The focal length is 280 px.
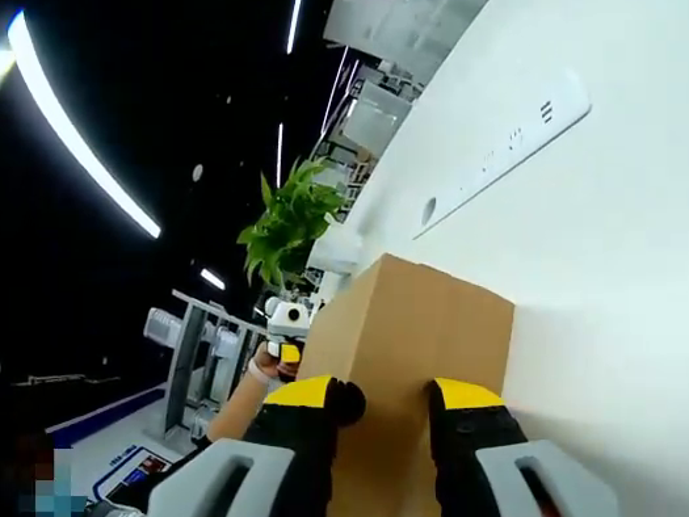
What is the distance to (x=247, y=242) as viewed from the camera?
0.713 m

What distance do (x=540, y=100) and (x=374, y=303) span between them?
221 mm

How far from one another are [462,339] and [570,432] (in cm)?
7.5

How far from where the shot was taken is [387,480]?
98mm

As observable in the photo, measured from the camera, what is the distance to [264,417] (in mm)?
79

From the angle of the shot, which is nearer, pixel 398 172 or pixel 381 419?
pixel 381 419

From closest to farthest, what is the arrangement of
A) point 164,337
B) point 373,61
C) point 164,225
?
1. point 164,337
2. point 164,225
3. point 373,61

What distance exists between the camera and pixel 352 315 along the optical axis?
5.46 inches

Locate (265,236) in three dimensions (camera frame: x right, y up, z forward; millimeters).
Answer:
(-209, 57, 711)

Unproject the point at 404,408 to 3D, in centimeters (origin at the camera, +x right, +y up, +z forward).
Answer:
(2.6, -6.7, 10.8)

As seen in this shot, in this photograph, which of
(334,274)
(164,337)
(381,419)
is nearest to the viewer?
(381,419)

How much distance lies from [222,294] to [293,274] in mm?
4165

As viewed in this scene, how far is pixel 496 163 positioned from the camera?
21.5 cm

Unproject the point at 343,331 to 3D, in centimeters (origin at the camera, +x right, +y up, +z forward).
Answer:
(-0.1, -3.9, 14.5)

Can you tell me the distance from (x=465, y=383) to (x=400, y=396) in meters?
0.029

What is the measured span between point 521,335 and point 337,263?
65.5 centimetres

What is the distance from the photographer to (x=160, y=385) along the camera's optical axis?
3.019 meters

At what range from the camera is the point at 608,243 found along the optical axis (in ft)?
0.283

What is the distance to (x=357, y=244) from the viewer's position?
0.774 meters

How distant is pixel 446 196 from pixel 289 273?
55.8 cm

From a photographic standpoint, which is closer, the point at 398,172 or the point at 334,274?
the point at 398,172

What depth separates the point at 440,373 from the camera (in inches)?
4.55

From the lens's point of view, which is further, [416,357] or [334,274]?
[334,274]
